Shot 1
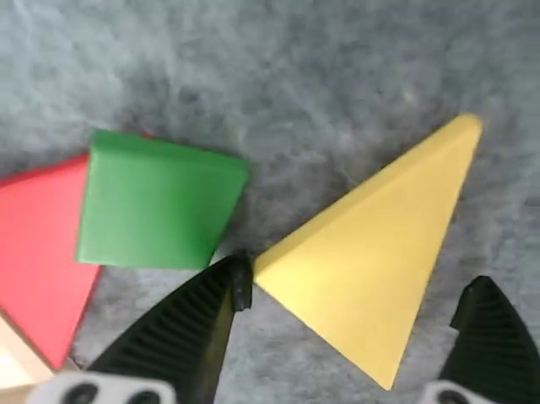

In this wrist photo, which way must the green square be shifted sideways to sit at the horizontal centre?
right

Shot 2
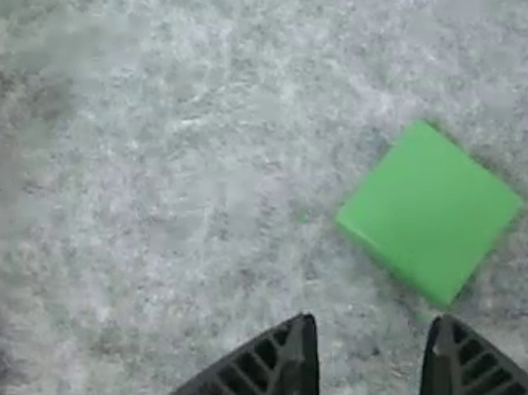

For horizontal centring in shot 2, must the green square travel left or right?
left

